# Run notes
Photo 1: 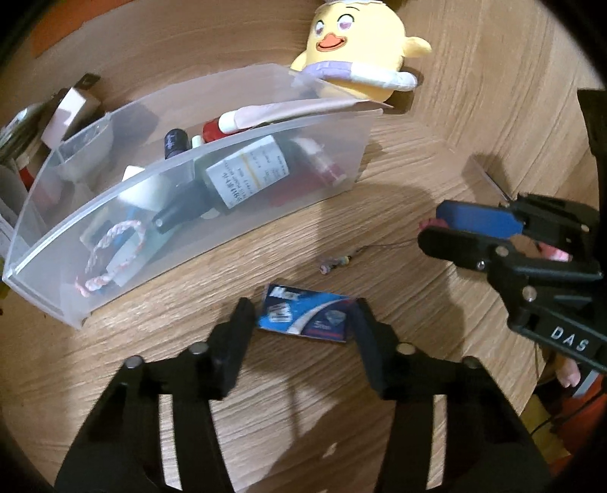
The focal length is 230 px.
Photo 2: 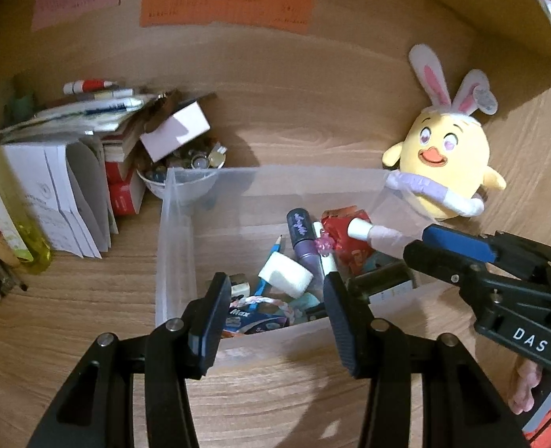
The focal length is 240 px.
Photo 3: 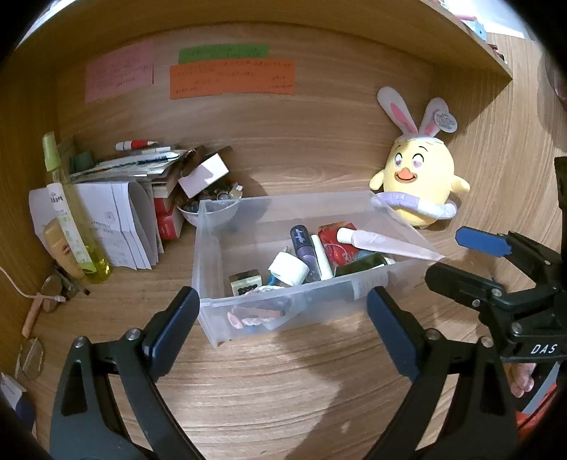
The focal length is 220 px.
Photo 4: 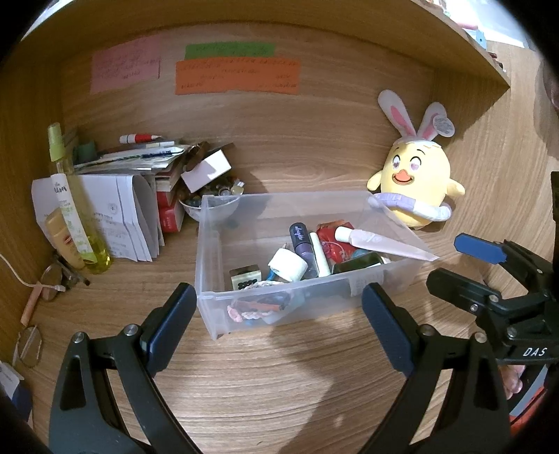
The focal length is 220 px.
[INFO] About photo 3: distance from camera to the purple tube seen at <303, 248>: 281mm.
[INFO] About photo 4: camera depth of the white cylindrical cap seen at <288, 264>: 235mm.
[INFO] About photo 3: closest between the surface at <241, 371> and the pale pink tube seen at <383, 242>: The surface at <241, 371>.
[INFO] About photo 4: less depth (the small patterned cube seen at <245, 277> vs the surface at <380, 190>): The small patterned cube seen at <245, 277>.
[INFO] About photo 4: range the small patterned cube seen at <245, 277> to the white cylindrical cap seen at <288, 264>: 49mm.
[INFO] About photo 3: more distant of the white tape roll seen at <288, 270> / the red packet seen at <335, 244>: The red packet.
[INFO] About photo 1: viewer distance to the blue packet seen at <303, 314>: 120mm.
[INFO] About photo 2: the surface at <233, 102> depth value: 287mm.
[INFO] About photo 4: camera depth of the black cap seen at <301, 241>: 289mm.
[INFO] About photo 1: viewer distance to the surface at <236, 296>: 132mm.
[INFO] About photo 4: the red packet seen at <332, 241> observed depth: 297mm.
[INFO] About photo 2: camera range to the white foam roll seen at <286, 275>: 189mm.
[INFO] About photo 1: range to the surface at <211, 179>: 105mm.
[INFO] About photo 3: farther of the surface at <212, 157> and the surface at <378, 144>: The surface at <378, 144>.
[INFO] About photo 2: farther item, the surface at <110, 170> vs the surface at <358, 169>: The surface at <358, 169>.
